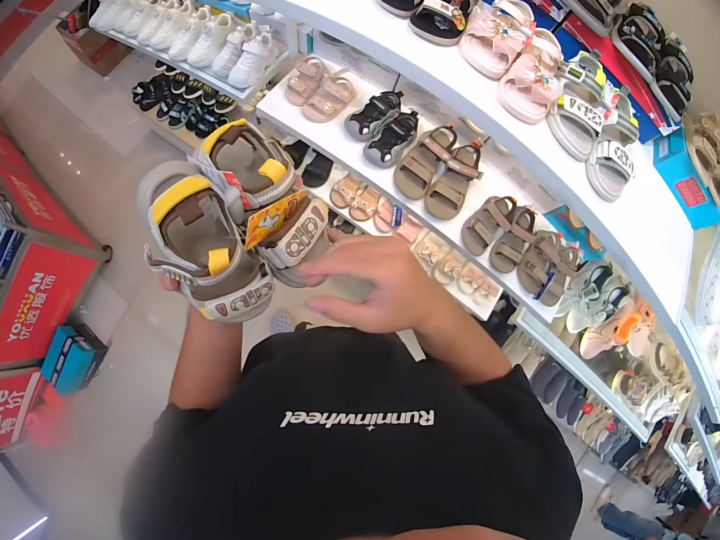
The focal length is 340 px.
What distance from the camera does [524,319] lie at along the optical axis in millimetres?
985

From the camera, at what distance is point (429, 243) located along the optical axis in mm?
1152

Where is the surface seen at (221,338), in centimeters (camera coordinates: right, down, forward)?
(-16.6, 8.4, 37.4)

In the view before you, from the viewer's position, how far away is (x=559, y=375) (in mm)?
1337

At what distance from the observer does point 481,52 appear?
0.358 m

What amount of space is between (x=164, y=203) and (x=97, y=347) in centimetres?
175.1

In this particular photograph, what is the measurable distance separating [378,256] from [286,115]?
642mm

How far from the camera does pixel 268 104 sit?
75.5 cm

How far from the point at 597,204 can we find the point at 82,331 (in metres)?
2.042

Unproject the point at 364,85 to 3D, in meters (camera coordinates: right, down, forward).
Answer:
(0.021, -0.496, 0.807)

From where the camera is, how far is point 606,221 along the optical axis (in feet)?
1.272

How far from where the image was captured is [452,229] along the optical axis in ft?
2.592

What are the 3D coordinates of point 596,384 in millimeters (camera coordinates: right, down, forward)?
(970, 462, 1045)

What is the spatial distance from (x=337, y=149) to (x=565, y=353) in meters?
1.035

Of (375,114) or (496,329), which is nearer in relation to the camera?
(375,114)

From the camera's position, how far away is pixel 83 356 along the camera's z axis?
1.230 metres

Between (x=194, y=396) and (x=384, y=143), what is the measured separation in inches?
25.44

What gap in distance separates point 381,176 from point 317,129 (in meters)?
0.197

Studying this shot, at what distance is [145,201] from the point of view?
0.226 meters
